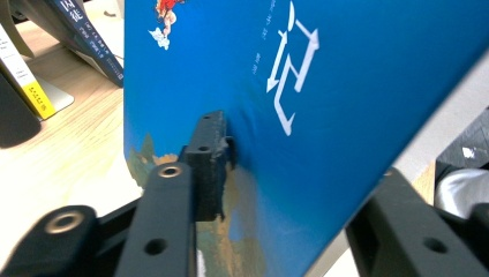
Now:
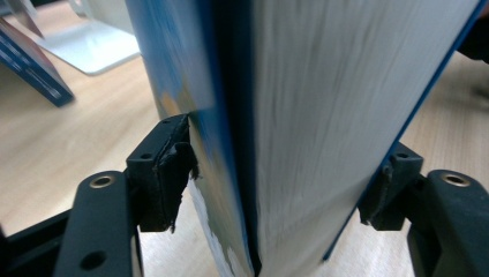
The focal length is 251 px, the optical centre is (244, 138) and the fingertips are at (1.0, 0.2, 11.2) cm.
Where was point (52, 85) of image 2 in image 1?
[120, 72]
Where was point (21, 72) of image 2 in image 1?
[100, 59]
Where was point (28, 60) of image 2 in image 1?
[108, 52]
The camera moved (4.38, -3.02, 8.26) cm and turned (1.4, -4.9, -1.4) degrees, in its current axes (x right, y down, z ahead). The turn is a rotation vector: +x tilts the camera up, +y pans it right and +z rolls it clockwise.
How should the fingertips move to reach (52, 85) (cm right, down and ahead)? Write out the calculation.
Match in image 1: (120, 72)
Lens distortion: small
With the camera's turn undone = (120, 72) rotated by (-1.4, 4.9, 1.4) degrees = (148, 78)
Parallax in x = 148 − 52 = 96 px
Pixels from centre = 148 − 244 = -96 px
Depth = (focal length × move right − pixels from centre × move ahead) ÷ parallax = (251 × 4.38 − (-96) × 8.26) ÷ 96 = (1099.38 − (-792.96)) ÷ 96 = 1892.34 ÷ 96 = 19.7 cm
Right of the camera = (x − centre x) × depth ÷ focal length = (52 − 244) × 19.7 ÷ 251 = -15.1 cm
Down from the camera = (y − centre y) × depth ÷ focal length = (85 − 138) × 19.7 ÷ 251 = -4.2 cm
Offset = (right, down, depth) − fingertips = (-15.1, -4.2, 19.7) − (1.0, 0.2, 11.2) = (-16.1, -4.4, 8.5) cm
Would the fingertips close on that exact spot? no
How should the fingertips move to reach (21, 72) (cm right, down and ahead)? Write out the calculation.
Match in image 1: (100, 59)
Lens distortion: small
With the camera's turn undone = (100, 59) rotated by (-1.4, 4.9, 1.4) degrees = (130, 66)
Parallax in x = 130 − 21 = 109 px
Pixels from centre = 130 − 244 = -114 px
Depth = (focal length × move right − pixels from centre × move ahead) ÷ parallax = (251 × 4.38 − (-114) × 8.26) ÷ 109 = (1099.38 − (-941.64)) ÷ 109 = 2041.02 ÷ 109 = 18.7 cm
Right of the camera ≈ -16.8 cm
Down from the camera ≈ -5.0 cm
Offset = (right, down, depth) − fingertips = (-16.8, -5.0, 18.7) − (1.0, 0.2, 11.2) = (-17.8, -5.2, 7.5) cm
Would the fingertips close on that exact spot? no
